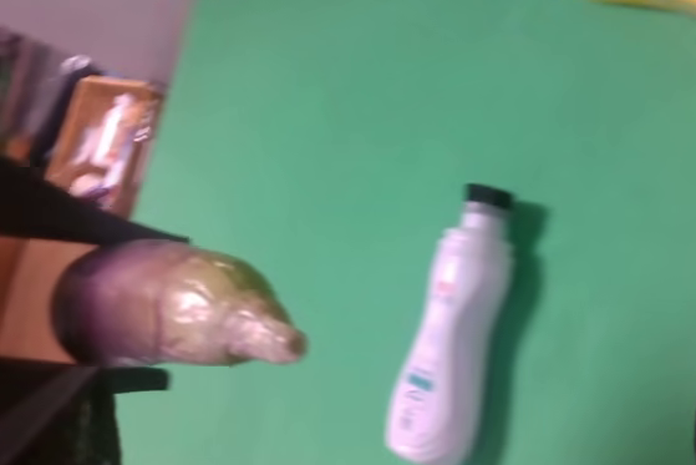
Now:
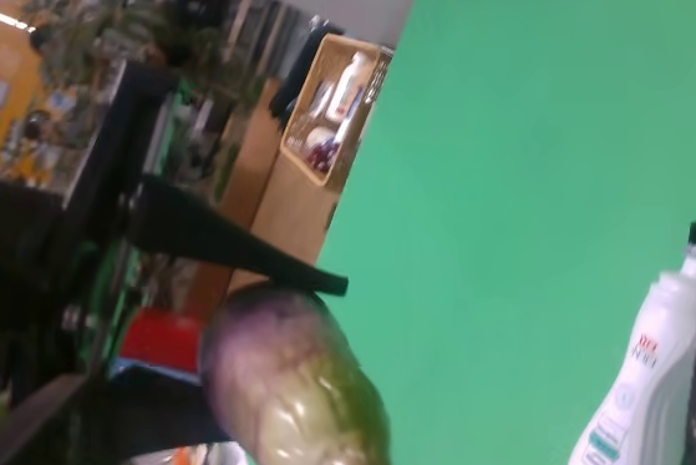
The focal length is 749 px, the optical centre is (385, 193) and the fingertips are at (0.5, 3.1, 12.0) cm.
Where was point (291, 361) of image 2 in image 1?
[179, 259]
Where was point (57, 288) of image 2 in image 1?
out of view
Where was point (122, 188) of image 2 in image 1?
out of view
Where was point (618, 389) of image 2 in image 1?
[427, 330]
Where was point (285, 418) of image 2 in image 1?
[187, 294]
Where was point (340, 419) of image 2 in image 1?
[238, 282]
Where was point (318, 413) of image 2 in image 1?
[217, 281]
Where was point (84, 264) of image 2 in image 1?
out of view
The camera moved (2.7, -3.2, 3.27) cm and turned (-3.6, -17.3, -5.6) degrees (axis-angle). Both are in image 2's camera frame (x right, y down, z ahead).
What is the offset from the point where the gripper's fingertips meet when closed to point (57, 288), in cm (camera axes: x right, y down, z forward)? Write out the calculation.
Same point in image 1: out of view, so can't triangulate
Depth by eye ≈ 22.7 cm
Right of the camera ≈ -9.8 cm
Down from the camera ≈ 2.8 cm
From the fingertips = (right, down, depth) − fingertips = (-9.8, 2.8, 22.7) − (0.5, 3.1, 12.0) = (-10.3, -0.3, 10.7) cm
Between the fingers? no
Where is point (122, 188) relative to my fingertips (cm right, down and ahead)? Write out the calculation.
Same point in image 1: out of view, so can't triangulate
Depth by eye ≈ 25.1 cm
Right of the camera = (x − centre x) × depth / focal length = (122 − 385) × 25.1 / 749 = -8.8 cm
Down from the camera = (y − centre y) × depth / focal length = (188 − 193) × 25.1 / 749 = -0.2 cm
From the fingertips = (right, down, depth) − fingertips = (-8.8, -0.2, 25.1) − (0.5, 3.1, 12.0) = (-9.3, -3.3, 13.1) cm
Between the fingers? no
